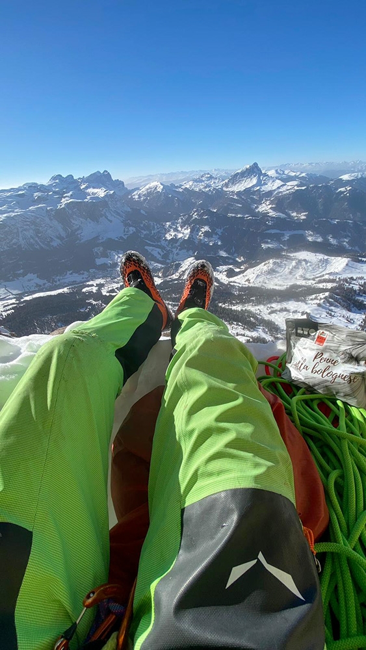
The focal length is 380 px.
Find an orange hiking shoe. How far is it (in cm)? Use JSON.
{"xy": [143, 281], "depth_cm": 102.1}
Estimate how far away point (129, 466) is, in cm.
44.8
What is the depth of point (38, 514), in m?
0.314
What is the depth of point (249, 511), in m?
0.298
